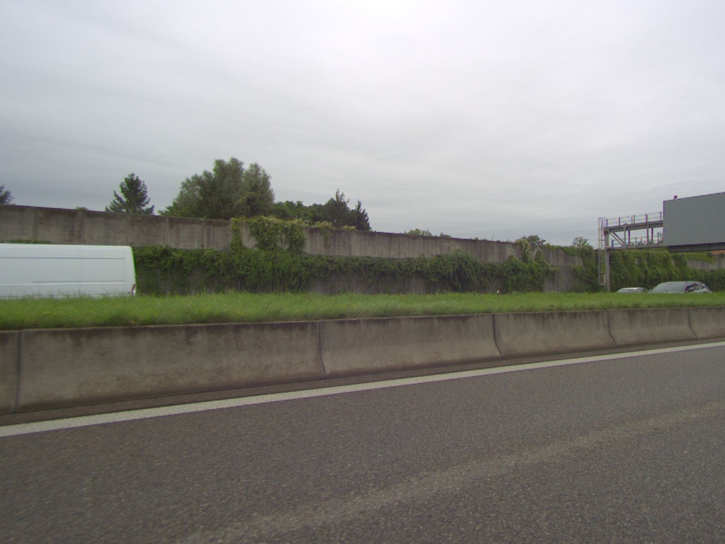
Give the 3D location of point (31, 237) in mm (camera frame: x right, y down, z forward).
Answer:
(-20492, -2082, 28532)

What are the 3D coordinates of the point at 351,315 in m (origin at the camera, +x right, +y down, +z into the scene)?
(-0.17, 0.66, 7.21)

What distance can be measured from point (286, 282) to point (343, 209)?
23.2m

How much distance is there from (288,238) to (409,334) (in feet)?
100

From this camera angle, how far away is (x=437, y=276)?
44.2 meters

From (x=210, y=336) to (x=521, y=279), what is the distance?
48313mm

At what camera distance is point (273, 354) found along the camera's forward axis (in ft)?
20.8

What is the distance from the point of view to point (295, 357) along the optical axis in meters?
6.42

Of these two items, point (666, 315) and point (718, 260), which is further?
point (718, 260)

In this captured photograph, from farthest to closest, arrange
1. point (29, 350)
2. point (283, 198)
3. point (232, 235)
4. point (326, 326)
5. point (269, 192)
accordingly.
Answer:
point (269, 192) > point (283, 198) > point (232, 235) > point (326, 326) > point (29, 350)

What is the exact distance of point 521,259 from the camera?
1980 inches

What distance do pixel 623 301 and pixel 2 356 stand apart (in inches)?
459

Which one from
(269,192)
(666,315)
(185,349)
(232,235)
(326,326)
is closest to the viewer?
(185,349)

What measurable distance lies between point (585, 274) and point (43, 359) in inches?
2424

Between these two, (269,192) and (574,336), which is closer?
(574,336)

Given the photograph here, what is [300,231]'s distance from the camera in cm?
3717

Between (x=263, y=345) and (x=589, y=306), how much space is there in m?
7.49

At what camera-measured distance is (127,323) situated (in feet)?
18.2

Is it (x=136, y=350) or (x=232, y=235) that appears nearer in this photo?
(x=136, y=350)

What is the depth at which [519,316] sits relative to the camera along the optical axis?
28.7 feet

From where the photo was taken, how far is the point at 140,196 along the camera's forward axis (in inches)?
1821

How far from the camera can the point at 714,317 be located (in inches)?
499

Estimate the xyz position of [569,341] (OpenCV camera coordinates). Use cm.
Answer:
(425, 136, 928)
